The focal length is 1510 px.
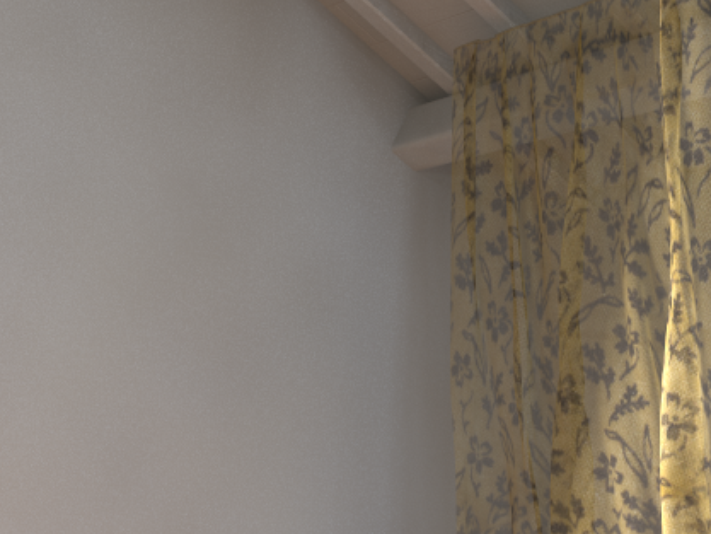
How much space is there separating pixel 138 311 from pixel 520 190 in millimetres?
11455

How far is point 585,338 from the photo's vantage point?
48.4 ft

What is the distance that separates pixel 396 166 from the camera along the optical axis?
5232mm

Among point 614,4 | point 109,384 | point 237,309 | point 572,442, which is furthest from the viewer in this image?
point 572,442

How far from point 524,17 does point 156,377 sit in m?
1.58

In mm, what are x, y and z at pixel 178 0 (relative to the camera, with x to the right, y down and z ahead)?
(-552, -833, 4780)

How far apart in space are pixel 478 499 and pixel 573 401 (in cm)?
969

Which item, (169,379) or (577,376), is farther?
(577,376)

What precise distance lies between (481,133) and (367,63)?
1043 centimetres

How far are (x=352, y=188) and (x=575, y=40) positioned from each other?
9.97m

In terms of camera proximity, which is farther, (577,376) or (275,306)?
(577,376)

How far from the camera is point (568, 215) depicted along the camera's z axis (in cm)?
2250

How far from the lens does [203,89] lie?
15.7 feet

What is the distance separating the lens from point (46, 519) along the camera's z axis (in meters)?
4.32

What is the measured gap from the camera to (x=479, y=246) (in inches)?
596

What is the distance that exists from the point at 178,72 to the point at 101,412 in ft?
3.55

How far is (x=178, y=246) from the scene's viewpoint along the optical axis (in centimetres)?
468

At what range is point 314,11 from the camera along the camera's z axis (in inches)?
201

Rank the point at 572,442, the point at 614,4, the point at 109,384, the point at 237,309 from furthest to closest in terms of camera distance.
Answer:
1. the point at 572,442
2. the point at 614,4
3. the point at 237,309
4. the point at 109,384

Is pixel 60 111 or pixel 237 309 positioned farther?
pixel 237 309

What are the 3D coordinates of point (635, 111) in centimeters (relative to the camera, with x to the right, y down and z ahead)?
(253, -141, 1356)

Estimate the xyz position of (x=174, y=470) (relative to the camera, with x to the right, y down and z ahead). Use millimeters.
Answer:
(-539, 609, 4580)

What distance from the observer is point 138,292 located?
4579mm
